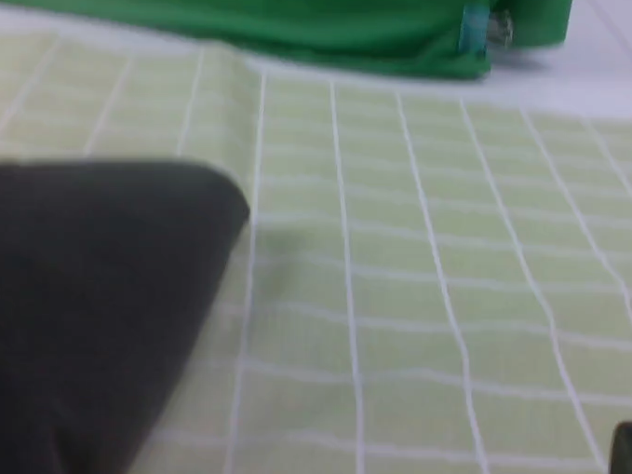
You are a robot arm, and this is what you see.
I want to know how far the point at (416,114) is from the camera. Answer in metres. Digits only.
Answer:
0.604
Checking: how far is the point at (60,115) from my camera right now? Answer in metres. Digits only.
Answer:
0.537
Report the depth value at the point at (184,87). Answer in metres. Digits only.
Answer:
0.589
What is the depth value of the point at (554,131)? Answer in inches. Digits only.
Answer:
24.0
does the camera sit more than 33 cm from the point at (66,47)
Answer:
yep
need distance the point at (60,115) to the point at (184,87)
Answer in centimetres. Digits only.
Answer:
8.9
